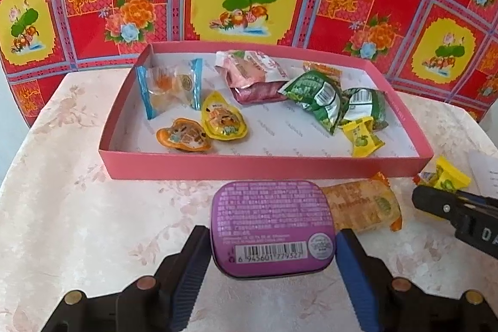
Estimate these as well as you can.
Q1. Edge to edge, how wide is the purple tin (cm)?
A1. About 5.7 cm.

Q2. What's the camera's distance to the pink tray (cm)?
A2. About 16.3 cm.

